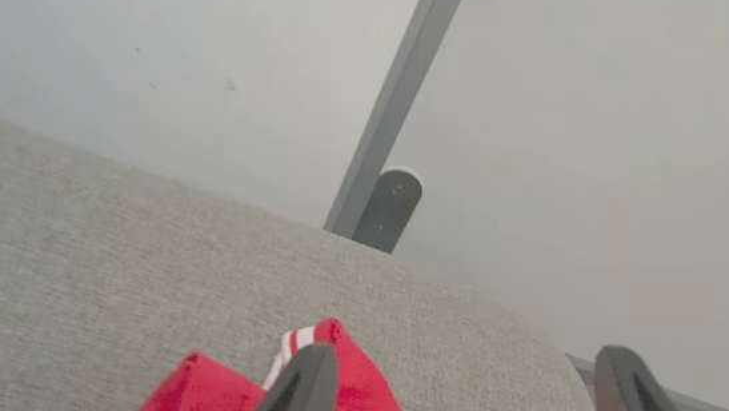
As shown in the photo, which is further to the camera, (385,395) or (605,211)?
(605,211)

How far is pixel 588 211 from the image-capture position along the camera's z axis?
67.0cm

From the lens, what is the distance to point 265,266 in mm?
336

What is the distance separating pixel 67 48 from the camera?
50.3cm

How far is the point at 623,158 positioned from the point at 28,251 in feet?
1.710

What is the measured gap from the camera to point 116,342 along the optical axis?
0.274 meters

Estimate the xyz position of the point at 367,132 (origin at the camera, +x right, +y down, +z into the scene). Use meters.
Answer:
(0.004, -0.061, 0.568)

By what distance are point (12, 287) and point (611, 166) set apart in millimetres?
529

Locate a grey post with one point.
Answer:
(432, 11)

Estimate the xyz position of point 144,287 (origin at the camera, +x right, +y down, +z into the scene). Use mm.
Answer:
(-94, 36, 299)

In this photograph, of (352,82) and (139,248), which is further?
(352,82)

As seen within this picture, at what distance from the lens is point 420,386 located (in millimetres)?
318

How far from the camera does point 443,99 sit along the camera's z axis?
591 mm

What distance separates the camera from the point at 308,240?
0.361 meters

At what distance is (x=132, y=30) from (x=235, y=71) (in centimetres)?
7.3

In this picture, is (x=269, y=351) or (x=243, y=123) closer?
(x=269, y=351)

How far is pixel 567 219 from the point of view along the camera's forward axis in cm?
67.8

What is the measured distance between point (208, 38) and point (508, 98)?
0.845 feet
